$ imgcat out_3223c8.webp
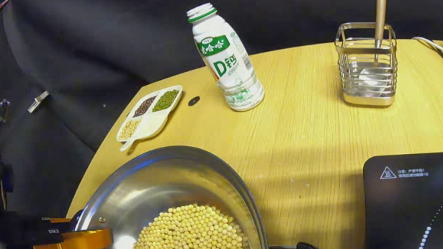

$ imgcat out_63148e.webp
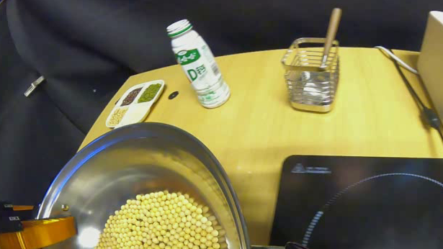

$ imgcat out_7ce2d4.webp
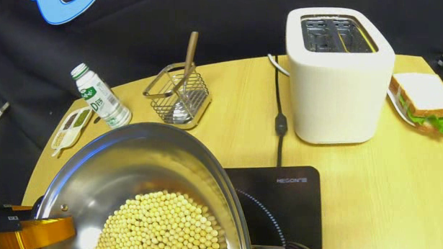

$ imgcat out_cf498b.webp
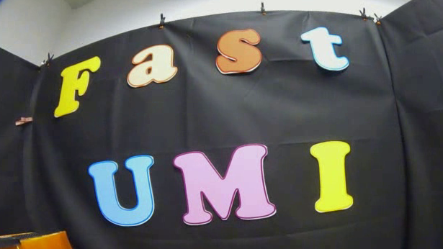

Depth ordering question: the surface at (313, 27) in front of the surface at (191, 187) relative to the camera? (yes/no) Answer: no
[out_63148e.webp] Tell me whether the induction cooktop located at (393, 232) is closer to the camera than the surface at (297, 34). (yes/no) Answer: yes
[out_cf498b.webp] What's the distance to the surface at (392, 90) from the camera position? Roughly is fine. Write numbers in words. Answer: nine hundred fifty-three millimetres
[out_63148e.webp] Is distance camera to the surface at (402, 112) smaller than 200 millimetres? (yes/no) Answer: no
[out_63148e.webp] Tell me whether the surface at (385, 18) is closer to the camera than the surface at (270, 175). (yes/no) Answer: no
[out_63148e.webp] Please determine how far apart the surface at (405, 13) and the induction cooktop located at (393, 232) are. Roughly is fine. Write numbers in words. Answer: six hundred forty-three millimetres
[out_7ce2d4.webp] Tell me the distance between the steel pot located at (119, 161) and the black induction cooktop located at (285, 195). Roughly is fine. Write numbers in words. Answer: one hundred eighty-six millimetres
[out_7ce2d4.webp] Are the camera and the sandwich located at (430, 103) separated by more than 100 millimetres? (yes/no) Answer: yes
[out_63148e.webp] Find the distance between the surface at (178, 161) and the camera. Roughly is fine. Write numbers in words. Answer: two hundred millimetres
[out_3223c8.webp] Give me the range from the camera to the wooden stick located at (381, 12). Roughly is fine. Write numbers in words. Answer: two hundred forty-two millimetres
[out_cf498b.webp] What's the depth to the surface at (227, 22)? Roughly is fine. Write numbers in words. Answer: one thousand two hundred three millimetres
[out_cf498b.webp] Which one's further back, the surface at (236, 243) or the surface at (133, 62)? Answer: the surface at (133, 62)
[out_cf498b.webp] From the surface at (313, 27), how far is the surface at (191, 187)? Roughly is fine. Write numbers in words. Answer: one thousand one hundred twenty-seven millimetres
